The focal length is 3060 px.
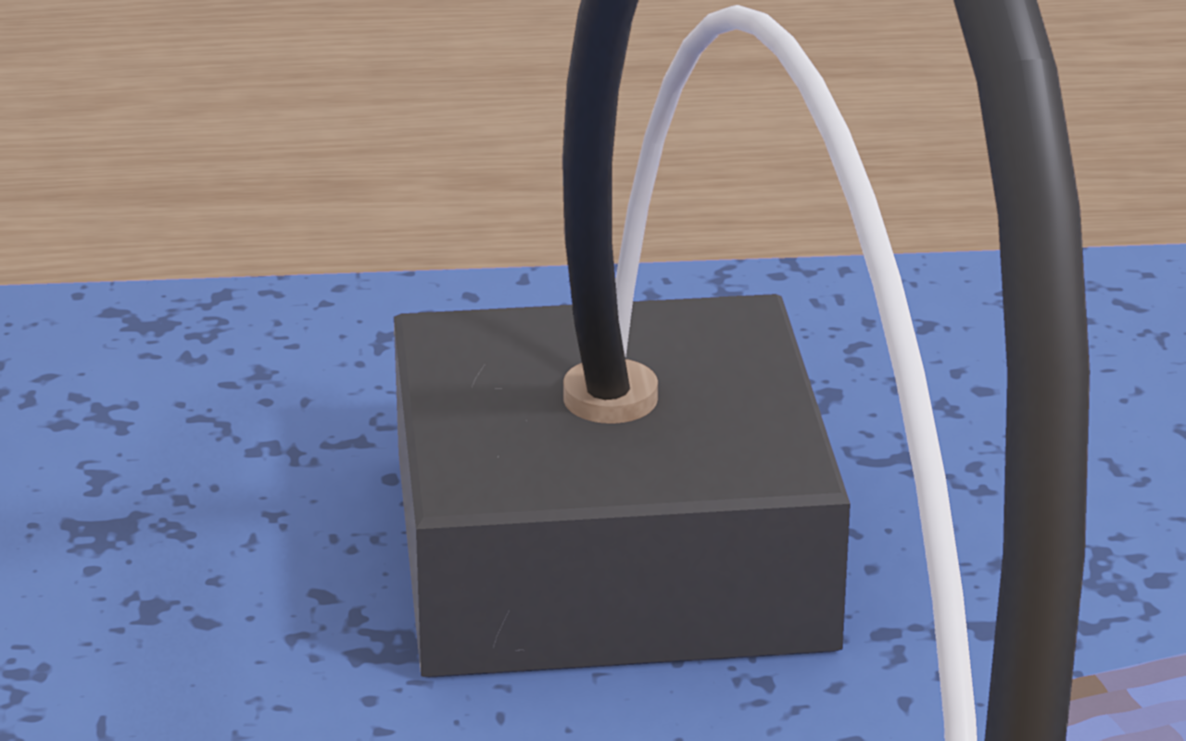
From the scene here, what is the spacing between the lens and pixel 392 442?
0.851 metres

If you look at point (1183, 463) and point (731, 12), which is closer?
point (731, 12)

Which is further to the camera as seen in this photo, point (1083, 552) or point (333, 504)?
point (333, 504)

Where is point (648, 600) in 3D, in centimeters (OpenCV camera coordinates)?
(1.4, 5.6, 74.9)

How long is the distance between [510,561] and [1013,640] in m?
0.331

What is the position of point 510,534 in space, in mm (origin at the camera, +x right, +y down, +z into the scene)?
(-20, 40, 735)

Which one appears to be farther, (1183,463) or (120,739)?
(1183,463)

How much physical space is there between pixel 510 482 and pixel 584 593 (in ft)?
0.107

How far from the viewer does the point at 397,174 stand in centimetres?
296.7

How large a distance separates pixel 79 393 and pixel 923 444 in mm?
407

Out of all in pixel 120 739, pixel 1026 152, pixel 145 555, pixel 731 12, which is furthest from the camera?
pixel 145 555

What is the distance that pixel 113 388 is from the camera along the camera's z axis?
2.873 ft

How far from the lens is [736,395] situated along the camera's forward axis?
0.781 metres

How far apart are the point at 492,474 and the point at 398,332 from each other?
0.250ft

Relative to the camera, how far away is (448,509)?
0.735 metres

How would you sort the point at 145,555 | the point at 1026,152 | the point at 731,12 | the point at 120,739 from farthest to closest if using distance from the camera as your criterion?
the point at 145,555
the point at 120,739
the point at 731,12
the point at 1026,152

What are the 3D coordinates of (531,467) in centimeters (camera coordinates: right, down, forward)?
(-1.5, 2.4, 75.2)

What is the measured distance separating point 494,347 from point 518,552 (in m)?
0.081

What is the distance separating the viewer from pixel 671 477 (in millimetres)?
748

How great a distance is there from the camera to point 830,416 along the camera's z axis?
86.3cm

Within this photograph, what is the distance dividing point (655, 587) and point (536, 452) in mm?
45

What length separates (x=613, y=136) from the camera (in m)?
0.668

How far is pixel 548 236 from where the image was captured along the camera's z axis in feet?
9.377
